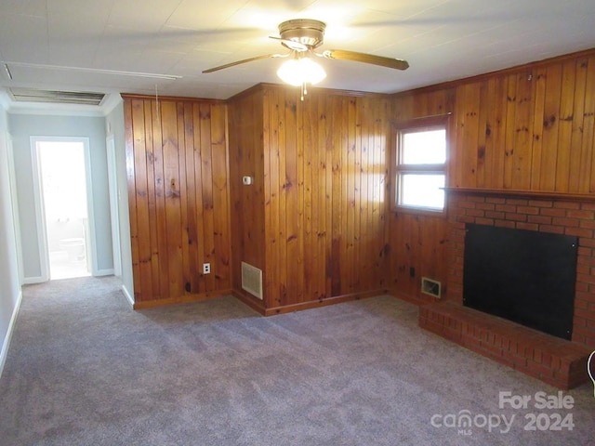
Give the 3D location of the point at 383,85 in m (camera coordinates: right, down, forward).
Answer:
(0.86, -1.39, 4.29)

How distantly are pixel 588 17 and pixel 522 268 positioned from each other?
1.93 meters

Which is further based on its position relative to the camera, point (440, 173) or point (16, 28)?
point (440, 173)

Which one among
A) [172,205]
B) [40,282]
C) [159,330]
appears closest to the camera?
[159,330]

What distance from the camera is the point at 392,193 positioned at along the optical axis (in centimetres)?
504

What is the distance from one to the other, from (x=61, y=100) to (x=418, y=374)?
500cm

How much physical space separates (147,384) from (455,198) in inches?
124

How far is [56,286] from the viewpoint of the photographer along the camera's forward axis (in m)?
5.74

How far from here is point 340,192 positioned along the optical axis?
15.6 ft

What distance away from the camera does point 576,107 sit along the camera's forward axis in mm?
3150

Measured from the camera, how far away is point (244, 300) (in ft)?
16.0

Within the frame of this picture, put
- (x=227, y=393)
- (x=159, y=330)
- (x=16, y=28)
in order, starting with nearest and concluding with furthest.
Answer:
(x=16, y=28)
(x=227, y=393)
(x=159, y=330)

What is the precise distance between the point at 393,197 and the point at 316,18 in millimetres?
3004

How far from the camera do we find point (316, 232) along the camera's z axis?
4.63 meters

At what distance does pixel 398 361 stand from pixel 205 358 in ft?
5.07

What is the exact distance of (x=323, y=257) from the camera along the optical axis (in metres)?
4.71

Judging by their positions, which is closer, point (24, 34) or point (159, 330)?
point (24, 34)

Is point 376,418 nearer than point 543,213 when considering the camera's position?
Yes

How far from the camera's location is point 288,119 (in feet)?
14.3

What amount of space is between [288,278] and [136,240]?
68.2 inches

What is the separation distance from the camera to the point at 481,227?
153 inches

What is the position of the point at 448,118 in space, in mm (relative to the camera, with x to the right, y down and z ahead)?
(1493, -1034, 4219)

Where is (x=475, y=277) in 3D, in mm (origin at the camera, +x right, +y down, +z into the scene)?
(1642, 502, 3938)
